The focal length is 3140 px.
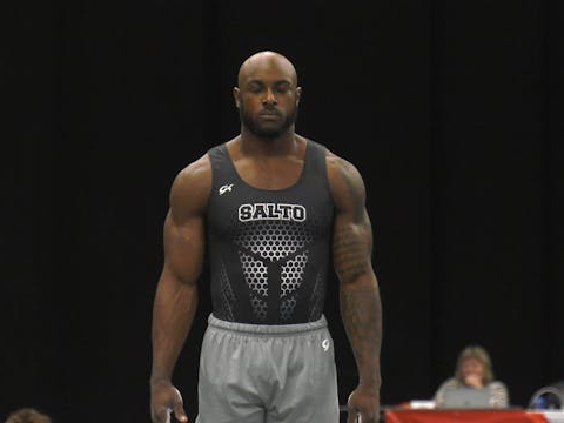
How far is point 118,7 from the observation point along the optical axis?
19.0 meters

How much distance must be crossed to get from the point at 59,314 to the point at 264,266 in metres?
9.80

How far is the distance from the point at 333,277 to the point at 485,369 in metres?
2.29

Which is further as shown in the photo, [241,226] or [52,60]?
[52,60]

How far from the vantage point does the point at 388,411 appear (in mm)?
14567

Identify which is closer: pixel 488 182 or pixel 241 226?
pixel 241 226

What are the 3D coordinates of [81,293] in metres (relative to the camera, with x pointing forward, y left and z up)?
(18.96, 1.21, -0.49)

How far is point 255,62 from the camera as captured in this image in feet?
29.8

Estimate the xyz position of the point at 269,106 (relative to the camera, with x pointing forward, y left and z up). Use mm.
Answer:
(9062, 36, 304)

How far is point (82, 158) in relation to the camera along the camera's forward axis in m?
18.8

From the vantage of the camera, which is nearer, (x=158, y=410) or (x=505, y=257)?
(x=158, y=410)

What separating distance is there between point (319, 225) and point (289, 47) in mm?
10281

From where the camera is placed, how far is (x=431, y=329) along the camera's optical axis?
20.1 meters

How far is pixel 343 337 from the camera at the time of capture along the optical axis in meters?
19.5

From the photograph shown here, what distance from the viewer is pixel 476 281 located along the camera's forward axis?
67.0 ft

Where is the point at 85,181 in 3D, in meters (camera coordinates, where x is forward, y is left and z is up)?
(18.85, 1.18, 0.18)

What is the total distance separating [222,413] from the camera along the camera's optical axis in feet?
30.1

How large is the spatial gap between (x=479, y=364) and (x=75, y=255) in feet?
8.95

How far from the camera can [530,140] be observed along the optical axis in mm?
20356

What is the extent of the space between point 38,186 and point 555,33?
386 centimetres

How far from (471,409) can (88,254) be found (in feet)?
17.0
